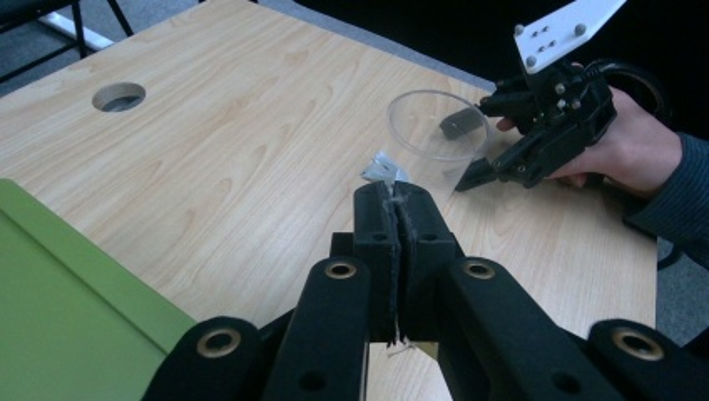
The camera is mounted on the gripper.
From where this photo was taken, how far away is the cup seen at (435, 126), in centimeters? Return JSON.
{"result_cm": 27.7}
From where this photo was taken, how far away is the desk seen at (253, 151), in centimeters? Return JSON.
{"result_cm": 33.9}
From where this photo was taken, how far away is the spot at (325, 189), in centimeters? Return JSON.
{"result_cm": 31.6}
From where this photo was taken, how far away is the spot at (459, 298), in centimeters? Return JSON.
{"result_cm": 6.8}
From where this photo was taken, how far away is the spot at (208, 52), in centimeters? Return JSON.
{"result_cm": 43.1}
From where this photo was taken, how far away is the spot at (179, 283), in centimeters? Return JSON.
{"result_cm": 25.6}
